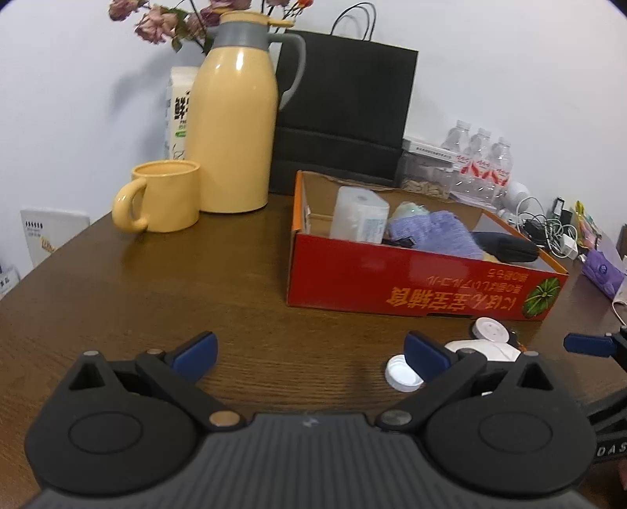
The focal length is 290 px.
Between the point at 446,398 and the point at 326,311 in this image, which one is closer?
the point at 446,398

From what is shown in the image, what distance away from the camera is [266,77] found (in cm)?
36.0

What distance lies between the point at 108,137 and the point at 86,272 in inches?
22.75

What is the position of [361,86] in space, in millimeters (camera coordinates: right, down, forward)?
(92, -321, 462)

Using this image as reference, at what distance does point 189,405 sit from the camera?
0.063 m

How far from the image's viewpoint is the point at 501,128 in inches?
22.45

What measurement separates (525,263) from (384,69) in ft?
1.331

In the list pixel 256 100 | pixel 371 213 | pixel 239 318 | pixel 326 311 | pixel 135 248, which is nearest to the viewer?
pixel 239 318

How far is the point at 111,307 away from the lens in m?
0.211

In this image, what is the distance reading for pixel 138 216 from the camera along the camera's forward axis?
32.7 cm

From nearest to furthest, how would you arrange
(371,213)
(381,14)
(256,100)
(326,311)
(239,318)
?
(239,318) → (326,311) → (371,213) → (256,100) → (381,14)

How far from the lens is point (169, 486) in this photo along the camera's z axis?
3.6 cm

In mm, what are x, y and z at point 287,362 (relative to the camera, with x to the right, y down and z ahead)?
(-17, 72, 200)

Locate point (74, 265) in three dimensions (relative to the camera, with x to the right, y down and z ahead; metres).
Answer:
(-0.267, 0.004, 0.251)

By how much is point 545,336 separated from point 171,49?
2.912ft

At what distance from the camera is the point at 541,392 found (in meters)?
0.055

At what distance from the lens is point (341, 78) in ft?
1.508

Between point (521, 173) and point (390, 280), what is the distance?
2.235 ft

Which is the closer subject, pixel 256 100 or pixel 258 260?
pixel 258 260

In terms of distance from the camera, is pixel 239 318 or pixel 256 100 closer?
pixel 239 318

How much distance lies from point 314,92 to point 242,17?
0.676 feet

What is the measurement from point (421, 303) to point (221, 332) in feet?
0.581

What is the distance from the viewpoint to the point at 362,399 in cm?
18.0
